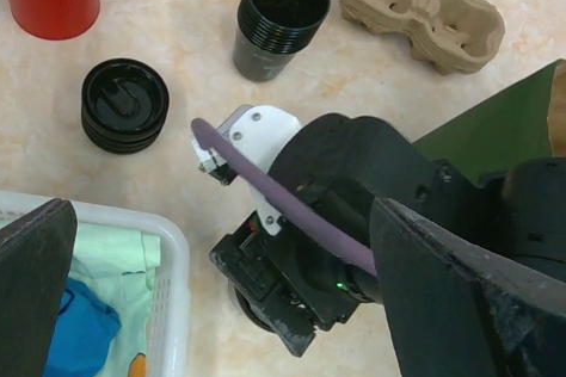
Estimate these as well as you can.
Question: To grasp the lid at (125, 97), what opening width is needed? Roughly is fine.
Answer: ~89 mm

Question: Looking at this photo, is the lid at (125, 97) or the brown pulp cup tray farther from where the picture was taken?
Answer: the brown pulp cup tray

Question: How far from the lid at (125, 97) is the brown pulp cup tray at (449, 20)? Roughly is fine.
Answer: ~447 mm

